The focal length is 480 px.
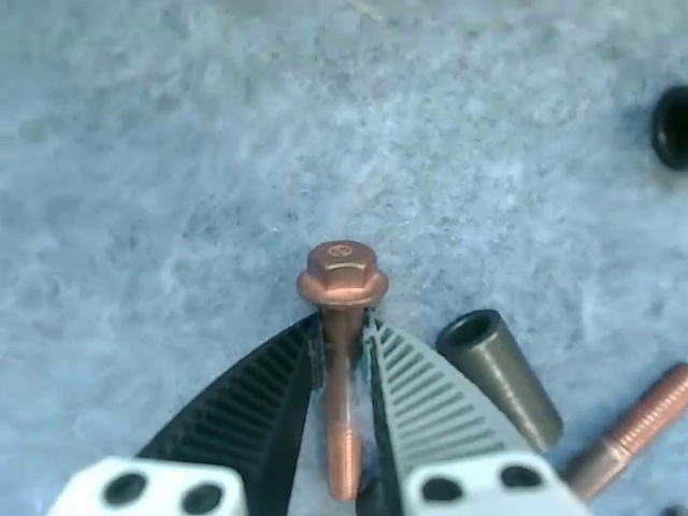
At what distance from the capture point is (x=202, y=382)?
0.13m

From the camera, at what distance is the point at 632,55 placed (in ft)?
0.36

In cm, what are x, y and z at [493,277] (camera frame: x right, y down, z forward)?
(3.8, 0.5, 12.2)

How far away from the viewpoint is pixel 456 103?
11.2 cm

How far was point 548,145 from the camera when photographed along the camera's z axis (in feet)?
0.37

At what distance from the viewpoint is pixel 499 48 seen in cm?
10.9

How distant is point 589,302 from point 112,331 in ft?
0.40

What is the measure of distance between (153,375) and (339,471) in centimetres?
5.6

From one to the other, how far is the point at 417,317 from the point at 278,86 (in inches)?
2.59

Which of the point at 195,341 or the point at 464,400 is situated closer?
the point at 464,400

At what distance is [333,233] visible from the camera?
12.0 cm

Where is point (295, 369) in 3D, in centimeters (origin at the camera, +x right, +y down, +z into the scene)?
(-1.1, 2.4, 10.6)

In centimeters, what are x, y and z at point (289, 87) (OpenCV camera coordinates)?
(-1.3, -3.9, 11.2)

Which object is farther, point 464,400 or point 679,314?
point 679,314

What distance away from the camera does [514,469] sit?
77mm

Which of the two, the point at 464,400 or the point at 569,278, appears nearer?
the point at 464,400

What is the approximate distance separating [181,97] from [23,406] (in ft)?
0.31

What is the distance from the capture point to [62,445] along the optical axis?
13.7 centimetres

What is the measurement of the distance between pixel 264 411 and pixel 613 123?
0.10m

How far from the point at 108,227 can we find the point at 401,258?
7.3cm

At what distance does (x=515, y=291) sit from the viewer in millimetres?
122
